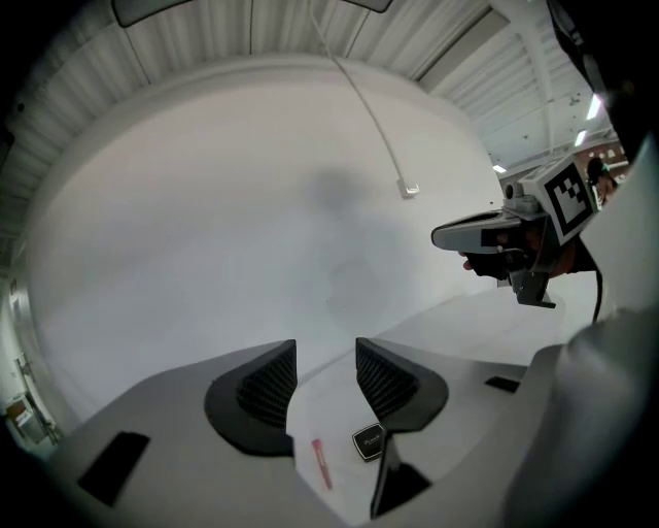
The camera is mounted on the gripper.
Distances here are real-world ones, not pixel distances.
* **straight-line distance the spot at column 446, row 200 to the spot at column 284, row 231:** 92.0 centimeters
* **the spot at column 336, row 132–the spot at column 391, row 290 distance:** 73.6 centimeters
* **depth of the spot at column 278, row 134:** 50.3 centimeters
* **front-most of the spot at column 336, row 132, the spot at column 446, row 200:** The spot at column 336, row 132
* **farther from lens, the spot at column 284, row 231 or the spot at column 391, row 290:** The spot at column 391, row 290
